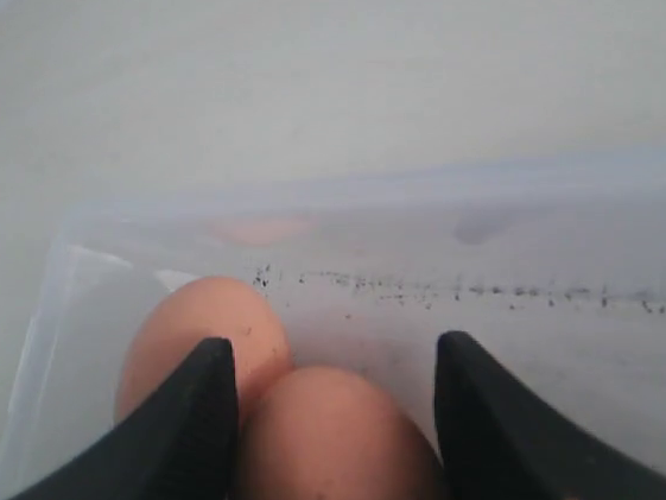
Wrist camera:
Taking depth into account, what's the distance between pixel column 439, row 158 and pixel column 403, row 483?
~3.5 inches

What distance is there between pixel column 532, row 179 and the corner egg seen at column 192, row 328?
~3.4 inches

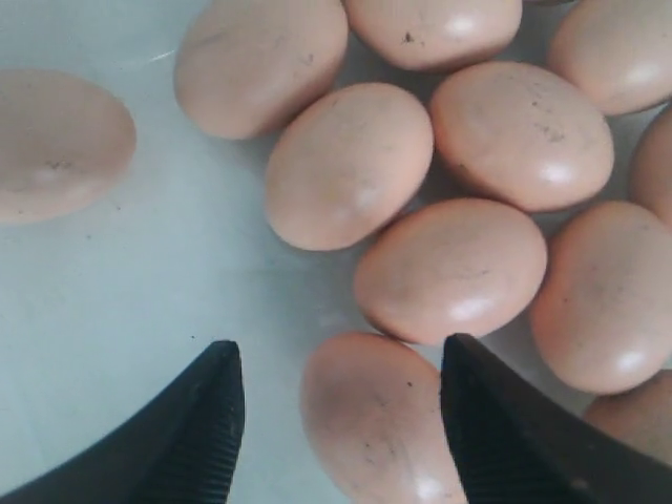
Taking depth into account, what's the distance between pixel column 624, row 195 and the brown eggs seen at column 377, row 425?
~4.6 inches

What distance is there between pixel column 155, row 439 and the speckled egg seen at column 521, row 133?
~4.7 inches

